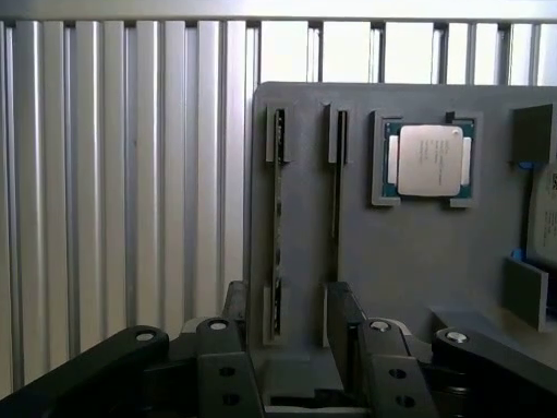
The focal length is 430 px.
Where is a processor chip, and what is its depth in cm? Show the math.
Pixel: (430, 150)
Endpoints: (429, 124), (429, 195)
Span in the image = 195 − 124 = 71 px
Real span ≈ 4.2 cm
Depth = focal length × real span / span in the image = 430 × 4.2 / 71 = 25.4 cm
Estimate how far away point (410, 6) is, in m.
0.271
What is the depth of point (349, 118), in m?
0.245
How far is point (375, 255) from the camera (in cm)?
27.4
